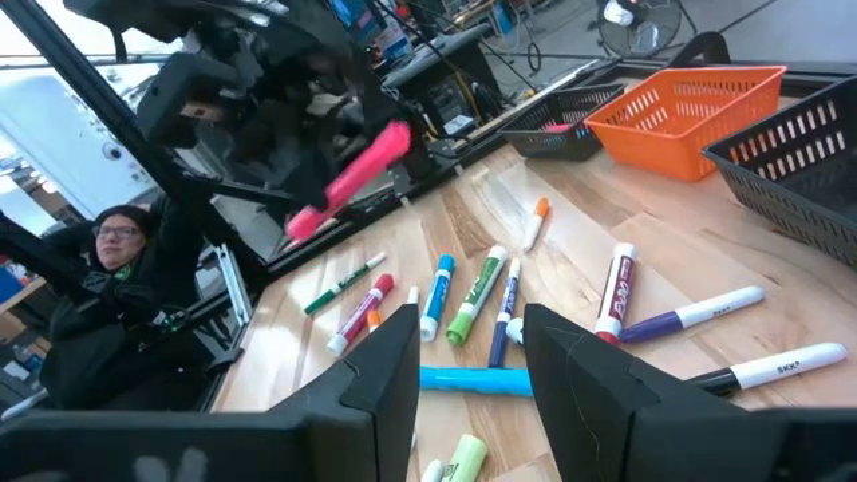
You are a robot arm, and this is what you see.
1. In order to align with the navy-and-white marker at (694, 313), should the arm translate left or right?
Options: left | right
right
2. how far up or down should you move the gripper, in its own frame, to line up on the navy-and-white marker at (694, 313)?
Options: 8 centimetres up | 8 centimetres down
8 centimetres down
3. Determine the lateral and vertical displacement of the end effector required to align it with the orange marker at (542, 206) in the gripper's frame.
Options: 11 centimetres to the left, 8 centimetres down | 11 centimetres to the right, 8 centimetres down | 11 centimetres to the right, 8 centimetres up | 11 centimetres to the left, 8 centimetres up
11 centimetres to the right, 8 centimetres down
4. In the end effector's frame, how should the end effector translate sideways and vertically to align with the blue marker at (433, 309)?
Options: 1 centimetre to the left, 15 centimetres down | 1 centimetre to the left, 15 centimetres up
1 centimetre to the left, 15 centimetres down
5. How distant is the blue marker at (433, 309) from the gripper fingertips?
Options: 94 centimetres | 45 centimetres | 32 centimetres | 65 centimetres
32 centimetres
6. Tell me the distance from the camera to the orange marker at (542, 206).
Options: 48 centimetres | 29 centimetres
48 centimetres
